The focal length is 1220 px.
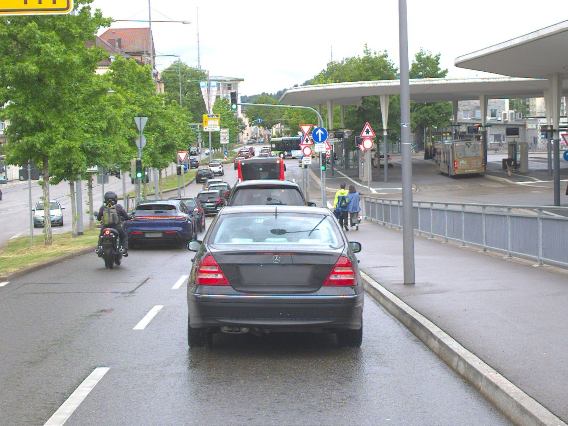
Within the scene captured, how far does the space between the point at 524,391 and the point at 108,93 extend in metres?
36.0

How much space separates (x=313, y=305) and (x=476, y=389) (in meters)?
1.80

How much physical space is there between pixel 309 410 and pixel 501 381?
144 centimetres

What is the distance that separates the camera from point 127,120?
5002cm

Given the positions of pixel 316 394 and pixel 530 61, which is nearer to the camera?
pixel 316 394

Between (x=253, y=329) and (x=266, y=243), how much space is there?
0.89m

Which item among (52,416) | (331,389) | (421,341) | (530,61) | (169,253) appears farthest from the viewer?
(530,61)

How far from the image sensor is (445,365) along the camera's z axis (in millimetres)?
10721

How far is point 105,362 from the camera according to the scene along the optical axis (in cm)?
1106

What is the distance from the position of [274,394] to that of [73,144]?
2385 cm

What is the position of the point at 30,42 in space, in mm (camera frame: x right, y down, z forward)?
(-6878, -4604, 33011)

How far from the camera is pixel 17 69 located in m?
32.2

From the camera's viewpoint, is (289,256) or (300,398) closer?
(300,398)

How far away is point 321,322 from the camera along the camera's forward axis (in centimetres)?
1081

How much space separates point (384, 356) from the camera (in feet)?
36.7

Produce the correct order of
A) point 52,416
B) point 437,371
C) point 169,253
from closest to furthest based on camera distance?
1. point 52,416
2. point 437,371
3. point 169,253

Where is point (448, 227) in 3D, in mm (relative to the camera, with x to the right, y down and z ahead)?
(4284, 357, 31589)

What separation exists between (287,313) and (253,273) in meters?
0.46

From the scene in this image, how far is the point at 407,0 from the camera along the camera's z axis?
56.3ft

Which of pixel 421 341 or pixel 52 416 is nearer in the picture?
pixel 52 416

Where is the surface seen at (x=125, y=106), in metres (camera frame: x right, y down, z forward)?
(-6.61, -4.43, 50.86)

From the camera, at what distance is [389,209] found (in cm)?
4705

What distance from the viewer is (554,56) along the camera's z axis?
48317 mm
